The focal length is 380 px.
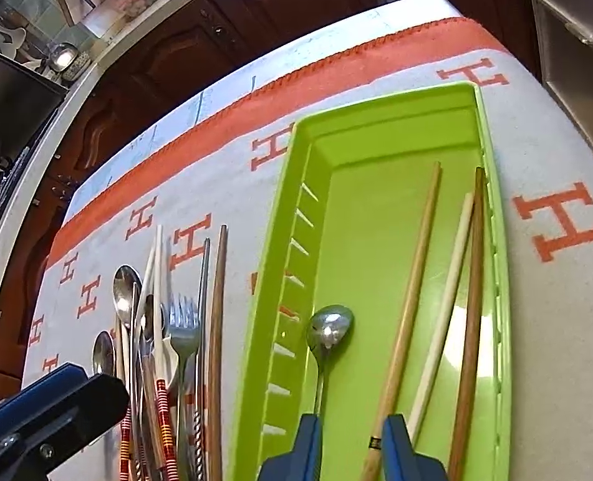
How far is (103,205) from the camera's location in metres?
0.495

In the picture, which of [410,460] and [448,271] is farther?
[448,271]

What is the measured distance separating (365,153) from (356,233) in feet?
0.202

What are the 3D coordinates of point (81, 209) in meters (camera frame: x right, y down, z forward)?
(-0.354, -0.069, 0.562)

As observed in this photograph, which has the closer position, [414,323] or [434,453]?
[434,453]

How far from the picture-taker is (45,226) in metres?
0.653

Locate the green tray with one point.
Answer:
[493, 334]

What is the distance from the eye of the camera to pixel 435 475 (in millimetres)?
77

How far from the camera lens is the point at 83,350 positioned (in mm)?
351

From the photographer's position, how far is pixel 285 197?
0.222 metres

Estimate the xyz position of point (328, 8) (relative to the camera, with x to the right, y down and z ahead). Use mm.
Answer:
(56, -598, 838)

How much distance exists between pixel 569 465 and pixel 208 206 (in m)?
0.324

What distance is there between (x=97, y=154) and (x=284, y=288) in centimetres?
84.0

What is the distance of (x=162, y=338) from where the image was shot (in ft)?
0.874

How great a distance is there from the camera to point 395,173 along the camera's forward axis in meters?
0.243

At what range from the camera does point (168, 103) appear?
1.035 meters

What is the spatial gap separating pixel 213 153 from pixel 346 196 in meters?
0.186

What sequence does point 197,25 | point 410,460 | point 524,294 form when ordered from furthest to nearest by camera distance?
point 197,25 > point 524,294 > point 410,460
